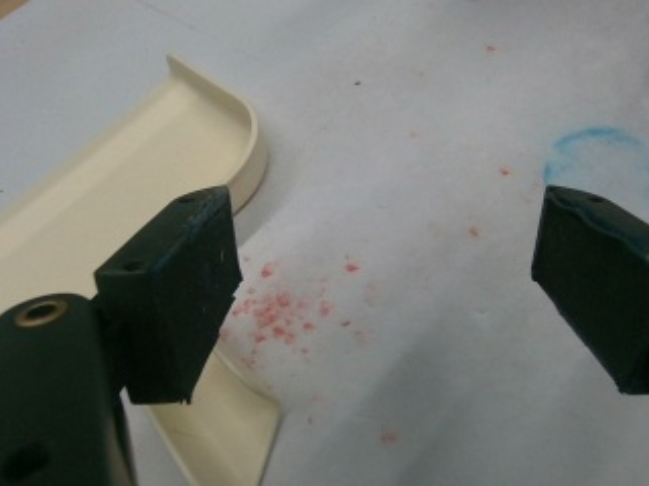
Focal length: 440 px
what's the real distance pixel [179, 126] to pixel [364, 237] The distance from pixel [179, 126] to pixel [364, 237] is 115 mm.
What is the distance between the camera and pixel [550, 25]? The distance from the camera to pixel [550, 25] is 194 mm.
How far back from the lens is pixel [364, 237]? Pixel [364, 237] has a depth from the camera of 165 mm.
